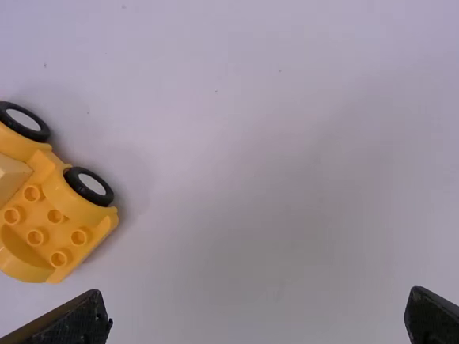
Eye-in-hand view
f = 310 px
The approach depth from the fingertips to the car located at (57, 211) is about 66 mm.
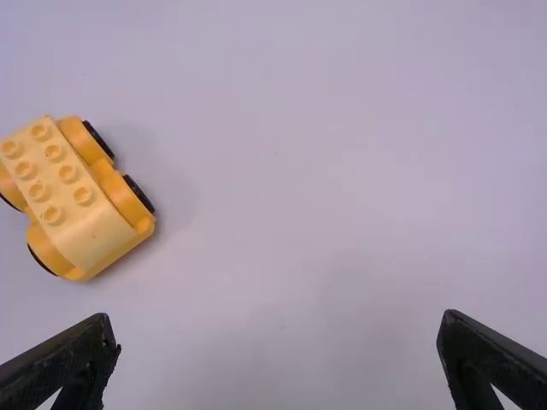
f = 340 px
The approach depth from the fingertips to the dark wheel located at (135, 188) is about 98 mm.
